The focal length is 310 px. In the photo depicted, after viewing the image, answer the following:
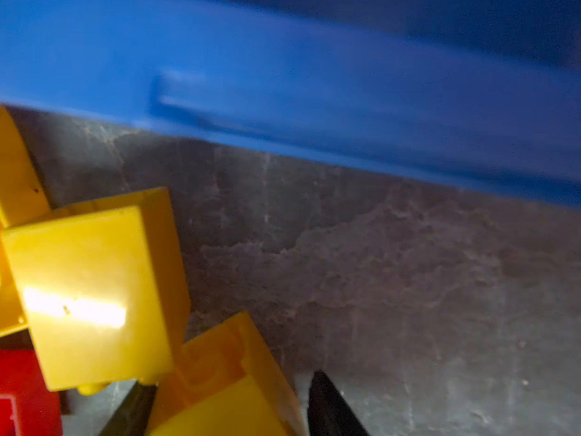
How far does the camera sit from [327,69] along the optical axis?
1.64 inches

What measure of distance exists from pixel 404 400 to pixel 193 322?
80 millimetres

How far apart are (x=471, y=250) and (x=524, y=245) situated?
17mm

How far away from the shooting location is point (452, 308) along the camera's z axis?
11.8 cm

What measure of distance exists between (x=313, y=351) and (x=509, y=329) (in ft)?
0.218

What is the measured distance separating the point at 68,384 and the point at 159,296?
3.2 cm

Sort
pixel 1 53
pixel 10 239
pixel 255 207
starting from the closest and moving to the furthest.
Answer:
pixel 1 53 → pixel 10 239 → pixel 255 207

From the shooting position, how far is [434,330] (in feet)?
0.389

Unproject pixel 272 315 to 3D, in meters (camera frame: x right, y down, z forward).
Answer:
(-0.007, 0.031, 0.107)

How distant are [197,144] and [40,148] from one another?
48 millimetres

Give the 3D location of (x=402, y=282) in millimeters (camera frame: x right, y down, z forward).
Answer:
(35, 20, 113)

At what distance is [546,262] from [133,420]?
0.431 ft

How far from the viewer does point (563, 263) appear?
12.1 cm

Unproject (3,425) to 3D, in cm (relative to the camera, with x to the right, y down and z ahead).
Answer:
(-8.4, 5.7, 7.7)

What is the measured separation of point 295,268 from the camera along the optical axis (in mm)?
105

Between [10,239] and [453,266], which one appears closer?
[10,239]

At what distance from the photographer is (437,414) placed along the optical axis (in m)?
0.126

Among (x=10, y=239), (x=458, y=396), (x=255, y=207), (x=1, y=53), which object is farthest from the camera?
(x=458, y=396)

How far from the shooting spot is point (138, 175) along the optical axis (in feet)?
0.295

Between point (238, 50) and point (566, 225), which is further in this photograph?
point (566, 225)

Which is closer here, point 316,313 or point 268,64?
point 268,64

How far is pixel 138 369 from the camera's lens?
0.229ft

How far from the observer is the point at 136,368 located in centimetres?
7.0
